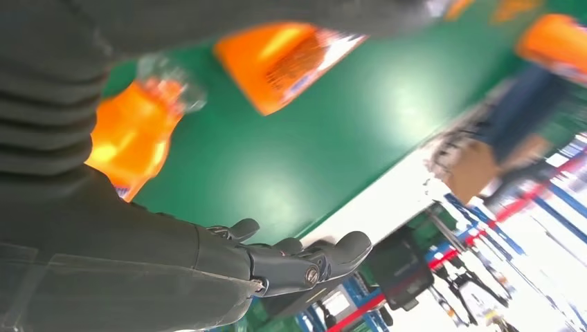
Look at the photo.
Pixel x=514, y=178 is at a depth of 0.877 m.
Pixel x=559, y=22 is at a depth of 0.595 m.
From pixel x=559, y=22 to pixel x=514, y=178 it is 0.445 m.
